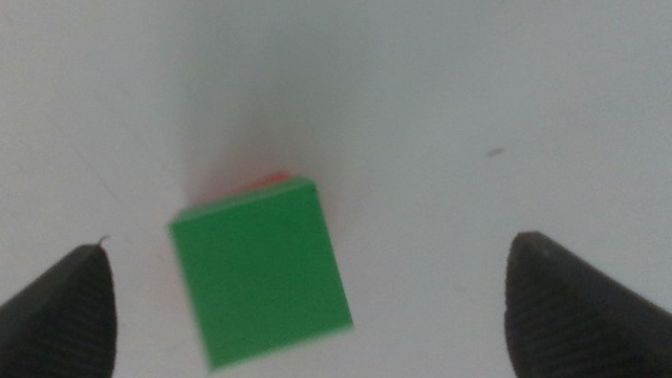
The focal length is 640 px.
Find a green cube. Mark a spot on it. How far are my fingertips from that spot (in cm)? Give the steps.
Where the fingertips would meet: pixel (315, 280), depth ≈ 11.9 cm
Green cube: pixel (260, 272), depth ≈ 20.3 cm
Ahead = object depth - fingertip depth = 20.3 - 11.9 = 8.4 cm
Right of the fingertips ≈ -1.5 cm
Down from the fingertips ≈ 1.8 cm
Distance = sqrt(ahead^2 + right^2 + down^2) = sqrt(8.4^2 + (-1.5)^2 + 1.8^2) = 8.7 cm
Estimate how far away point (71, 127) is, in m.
0.304
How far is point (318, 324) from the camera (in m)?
0.206
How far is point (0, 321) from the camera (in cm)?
8.9
